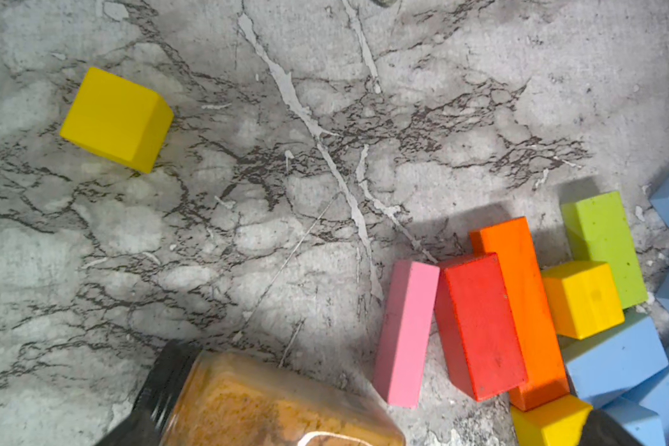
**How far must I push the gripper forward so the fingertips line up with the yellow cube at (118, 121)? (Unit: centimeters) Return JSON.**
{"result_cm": 10.4}

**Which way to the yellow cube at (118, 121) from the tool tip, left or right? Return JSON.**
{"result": "left"}

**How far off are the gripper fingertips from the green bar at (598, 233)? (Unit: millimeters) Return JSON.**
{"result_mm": 191}

